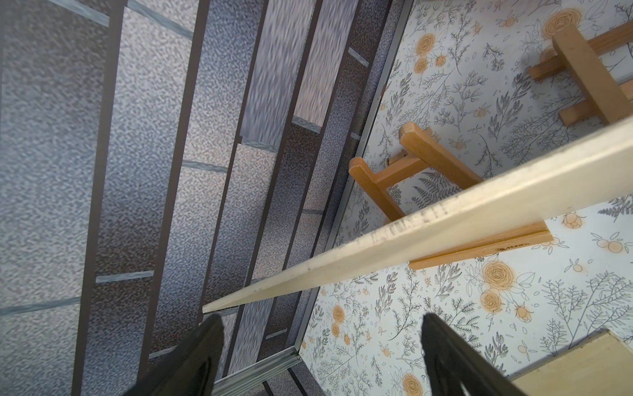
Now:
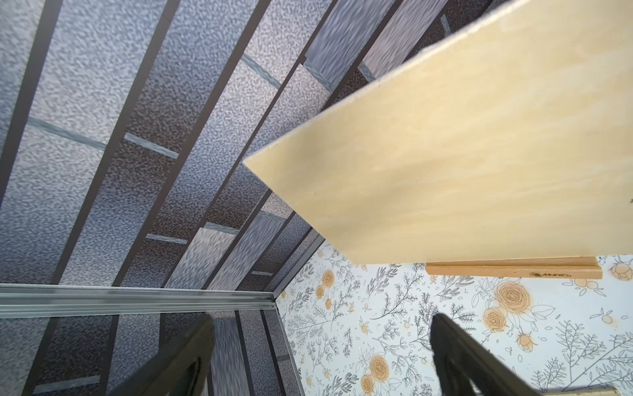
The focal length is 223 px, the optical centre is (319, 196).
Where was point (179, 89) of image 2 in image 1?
[134, 217]
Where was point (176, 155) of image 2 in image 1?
[152, 273]
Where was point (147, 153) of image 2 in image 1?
[123, 284]
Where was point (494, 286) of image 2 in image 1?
[479, 271]
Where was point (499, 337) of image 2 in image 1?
[501, 316]
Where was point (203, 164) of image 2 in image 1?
[180, 267]
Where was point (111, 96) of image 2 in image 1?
[70, 254]
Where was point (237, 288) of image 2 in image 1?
[258, 359]
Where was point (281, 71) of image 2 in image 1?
[223, 157]
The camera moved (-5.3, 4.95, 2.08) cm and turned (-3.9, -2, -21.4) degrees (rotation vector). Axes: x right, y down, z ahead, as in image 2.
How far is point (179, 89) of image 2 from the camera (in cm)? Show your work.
Match in image 1: (134, 217)
Lens distortion: small, but non-square pixels can throw off triangulation
Estimated depth ~ 32.5 cm
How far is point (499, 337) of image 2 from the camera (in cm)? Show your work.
Match in image 1: (501, 316)
Lens distortion: small, but non-square pixels can throw off triangulation
Estimated depth ~ 33.1 cm
